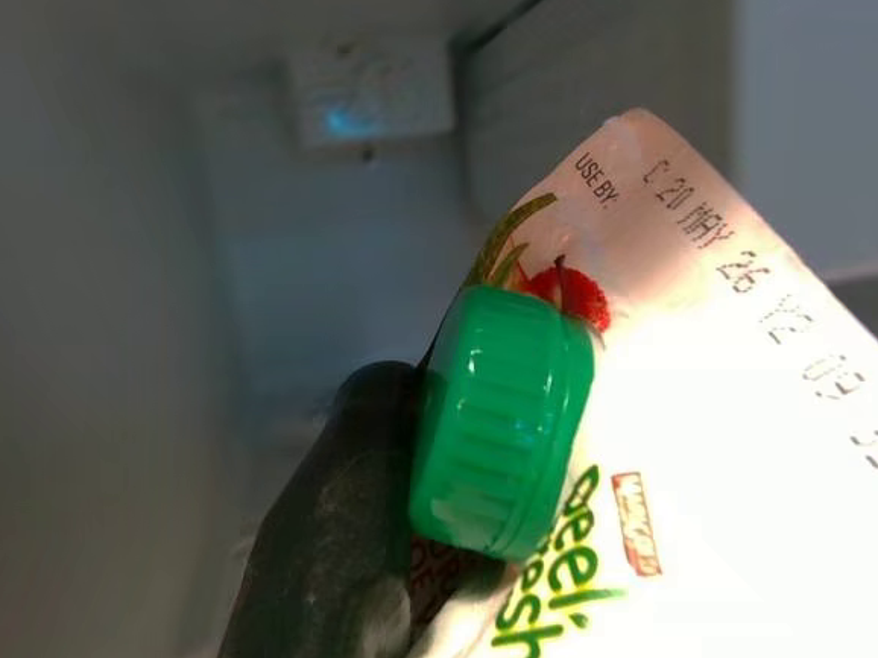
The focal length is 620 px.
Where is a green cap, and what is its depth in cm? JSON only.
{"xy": [509, 370], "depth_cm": 6.2}
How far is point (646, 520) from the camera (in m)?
0.060
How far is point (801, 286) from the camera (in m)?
0.062
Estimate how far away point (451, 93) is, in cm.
33.2
